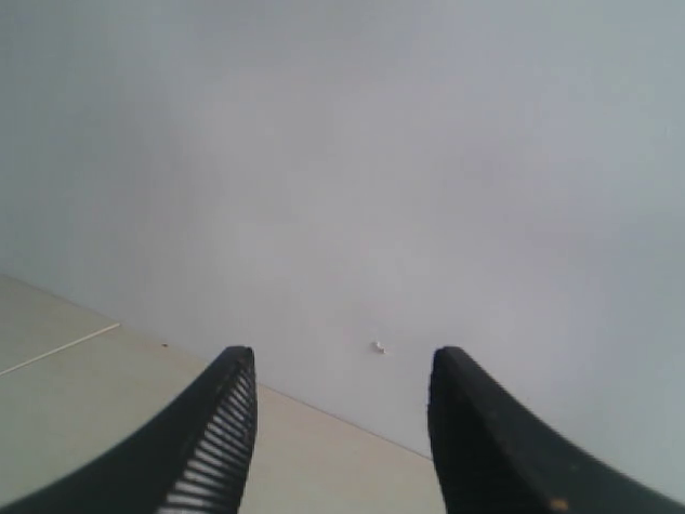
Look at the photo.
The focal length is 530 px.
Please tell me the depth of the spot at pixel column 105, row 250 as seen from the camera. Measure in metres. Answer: 0.847 m.
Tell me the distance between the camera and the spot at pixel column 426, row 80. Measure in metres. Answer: 0.511 m.
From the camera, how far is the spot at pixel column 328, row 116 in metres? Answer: 0.576 m.
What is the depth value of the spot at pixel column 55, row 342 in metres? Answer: 0.842 m.
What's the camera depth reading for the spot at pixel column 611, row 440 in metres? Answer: 0.543 m.
